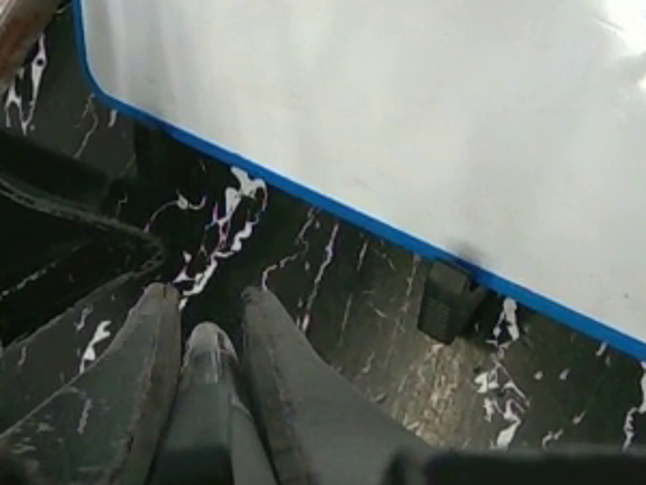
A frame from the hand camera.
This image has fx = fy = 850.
1. Give the depth of the spot at pixel (416, 143) relative to the camera.
27.8 cm
2. Range to the spot at pixel (104, 309)?
39.4 cm
3. What is the true 3D distance from the spot at pixel (104, 309) to the spot at pixel (416, 143)?
18.8 cm
4. I want to know how far the spot at pixel (334, 292) is from the camera.
33.7 cm
5. Please tell me the depth of the spot at pixel (599, 455) as seen from the camera.
3.7 cm
6. What's the range from the camera to the spot at pixel (550, 173)?
25.1 cm
7. I'd like to know the distance between the spot at pixel (412, 106) and the spot at pixel (599, 455).
24.2 cm
